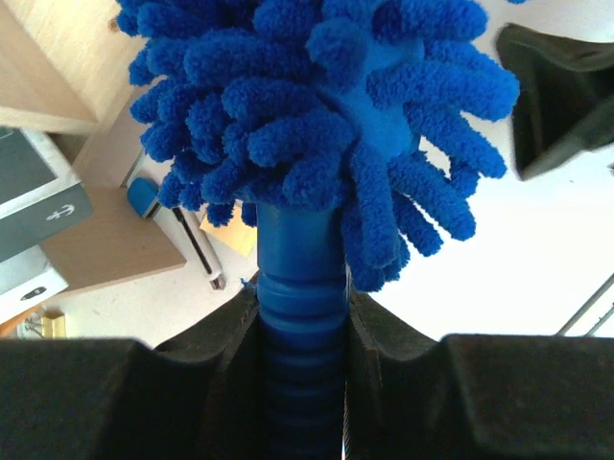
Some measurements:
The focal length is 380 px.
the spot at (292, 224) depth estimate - 3.7 in
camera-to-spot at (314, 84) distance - 3.2 in
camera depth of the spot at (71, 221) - 9.0 in
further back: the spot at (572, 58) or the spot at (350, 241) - the spot at (572, 58)
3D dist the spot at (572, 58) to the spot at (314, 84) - 4.6 in
